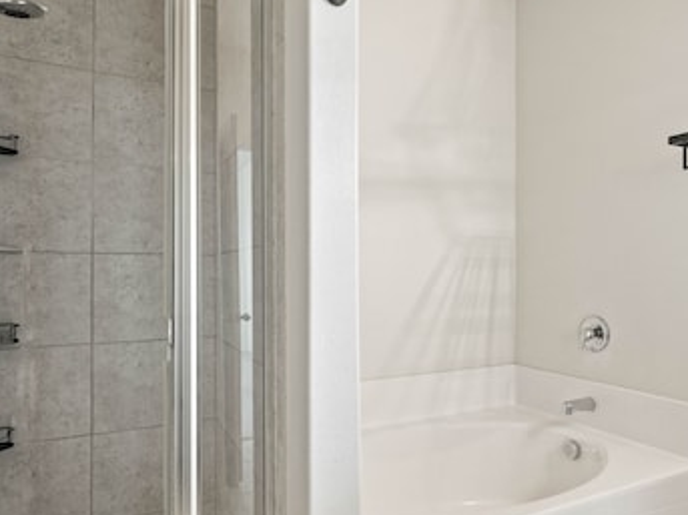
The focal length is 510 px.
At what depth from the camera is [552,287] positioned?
2374 mm

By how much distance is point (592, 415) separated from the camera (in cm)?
212

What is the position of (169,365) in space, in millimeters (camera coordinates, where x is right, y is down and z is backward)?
(-438, 280, -1332)

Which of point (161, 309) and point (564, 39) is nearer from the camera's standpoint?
point (161, 309)

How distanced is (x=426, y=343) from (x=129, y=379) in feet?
4.15

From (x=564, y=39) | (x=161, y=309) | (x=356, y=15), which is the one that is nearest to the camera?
(x=356, y=15)

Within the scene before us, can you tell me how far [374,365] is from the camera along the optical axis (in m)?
2.28

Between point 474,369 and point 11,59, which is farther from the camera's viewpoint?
point 474,369

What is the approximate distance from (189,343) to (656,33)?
2055 mm

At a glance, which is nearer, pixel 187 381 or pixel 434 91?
pixel 187 381

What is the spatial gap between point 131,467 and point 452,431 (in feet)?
4.33

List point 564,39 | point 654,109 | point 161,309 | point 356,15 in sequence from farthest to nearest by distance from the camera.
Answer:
1. point 564,39
2. point 654,109
3. point 161,309
4. point 356,15

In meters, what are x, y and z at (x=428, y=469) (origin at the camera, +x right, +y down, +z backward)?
(0.37, 0.92, -2.14)

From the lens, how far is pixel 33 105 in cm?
197

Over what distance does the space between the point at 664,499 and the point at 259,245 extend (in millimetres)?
1605

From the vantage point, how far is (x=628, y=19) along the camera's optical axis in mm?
2070

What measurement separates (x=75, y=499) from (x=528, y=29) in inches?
114

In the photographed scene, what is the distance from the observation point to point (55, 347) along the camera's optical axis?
1979mm

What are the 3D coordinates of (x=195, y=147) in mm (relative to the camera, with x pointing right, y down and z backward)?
(-367, -273, -1340)

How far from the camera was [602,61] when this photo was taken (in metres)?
2.17

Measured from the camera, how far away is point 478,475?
7.14 ft

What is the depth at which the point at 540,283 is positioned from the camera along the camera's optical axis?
2444mm

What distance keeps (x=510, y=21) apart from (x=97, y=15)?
6.20 feet
